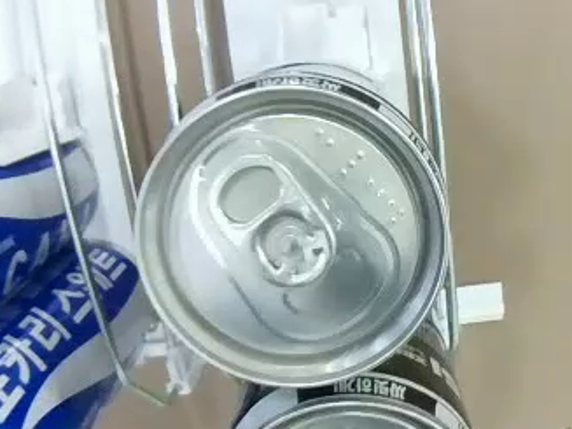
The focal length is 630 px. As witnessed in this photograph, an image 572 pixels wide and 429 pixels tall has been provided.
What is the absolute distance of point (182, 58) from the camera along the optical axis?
0.244 m

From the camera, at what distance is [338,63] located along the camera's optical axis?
23.4 cm

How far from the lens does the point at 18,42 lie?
24.6 centimetres

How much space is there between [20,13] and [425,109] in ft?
0.562

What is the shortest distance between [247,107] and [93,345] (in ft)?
0.425

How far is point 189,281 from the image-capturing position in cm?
11.2

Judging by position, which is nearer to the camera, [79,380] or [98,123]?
[79,380]

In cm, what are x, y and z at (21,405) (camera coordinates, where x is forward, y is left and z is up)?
(16.1, 7.5, -5.1)

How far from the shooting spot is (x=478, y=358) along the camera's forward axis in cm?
26.7

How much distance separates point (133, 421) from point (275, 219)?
0.220 metres

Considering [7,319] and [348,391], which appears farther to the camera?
[7,319]

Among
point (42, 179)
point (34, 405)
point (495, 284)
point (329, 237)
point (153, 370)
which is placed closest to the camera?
point (329, 237)

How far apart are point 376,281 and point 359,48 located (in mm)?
145

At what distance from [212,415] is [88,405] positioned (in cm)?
10.5

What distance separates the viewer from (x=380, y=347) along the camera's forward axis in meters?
0.112

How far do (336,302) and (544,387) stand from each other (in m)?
0.201

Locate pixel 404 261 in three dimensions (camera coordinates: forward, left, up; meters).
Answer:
(0.109, -0.021, -0.008)

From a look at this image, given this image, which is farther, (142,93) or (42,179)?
(142,93)

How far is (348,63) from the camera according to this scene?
0.770 feet

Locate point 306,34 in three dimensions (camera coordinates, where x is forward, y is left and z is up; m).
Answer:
(0.234, -0.007, 0.068)

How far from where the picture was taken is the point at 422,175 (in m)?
0.106

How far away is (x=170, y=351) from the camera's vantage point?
248 mm

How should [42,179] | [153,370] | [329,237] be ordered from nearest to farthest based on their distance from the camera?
[329,237], [42,179], [153,370]
